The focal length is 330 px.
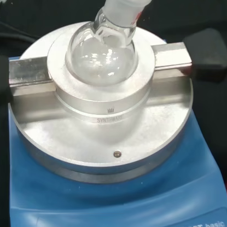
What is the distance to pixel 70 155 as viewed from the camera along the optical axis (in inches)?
9.04

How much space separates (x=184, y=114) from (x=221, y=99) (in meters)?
0.143

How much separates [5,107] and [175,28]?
23.6cm

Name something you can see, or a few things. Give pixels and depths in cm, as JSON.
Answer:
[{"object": "flask", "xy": [104, 49], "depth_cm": 22.4}]

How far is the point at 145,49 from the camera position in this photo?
24.6 centimetres

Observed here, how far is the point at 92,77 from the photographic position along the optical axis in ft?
0.746

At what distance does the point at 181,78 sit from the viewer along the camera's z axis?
0.853 feet

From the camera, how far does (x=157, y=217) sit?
0.243 m

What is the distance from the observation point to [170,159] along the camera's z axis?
0.266m

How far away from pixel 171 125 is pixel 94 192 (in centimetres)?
7.6

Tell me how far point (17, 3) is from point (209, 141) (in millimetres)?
305

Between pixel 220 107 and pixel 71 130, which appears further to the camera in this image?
pixel 220 107

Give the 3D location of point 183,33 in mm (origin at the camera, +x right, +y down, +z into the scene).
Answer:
(91, -104, 431)

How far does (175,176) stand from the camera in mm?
258

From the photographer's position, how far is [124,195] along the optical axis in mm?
248

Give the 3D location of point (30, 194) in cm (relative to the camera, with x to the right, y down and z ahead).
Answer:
(-6.0, 5.9, 24.7)

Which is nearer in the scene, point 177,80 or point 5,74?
point 5,74

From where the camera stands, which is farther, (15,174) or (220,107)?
(220,107)
